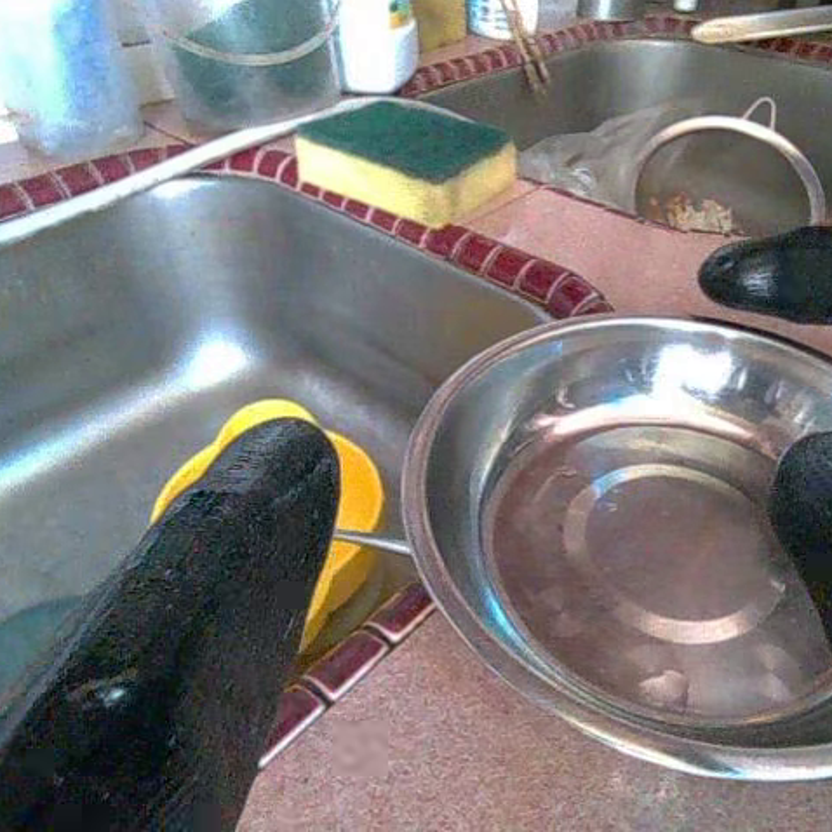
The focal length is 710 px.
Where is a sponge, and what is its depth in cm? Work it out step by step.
Location: (427, 166)
Opposite edges: (299, 129), (505, 189)
Span in the image = √((505 − 299)² + (189 − 129)²) = 215 px
Real span ≈ 10.8 cm
Distance = focal length × real span / span in the image = 710 × 10.8 / 215 = 35.7 cm
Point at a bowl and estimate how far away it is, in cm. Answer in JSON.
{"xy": [590, 467], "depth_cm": 21.8}
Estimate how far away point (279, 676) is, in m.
0.083
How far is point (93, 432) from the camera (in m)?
0.414
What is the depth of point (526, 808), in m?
0.144
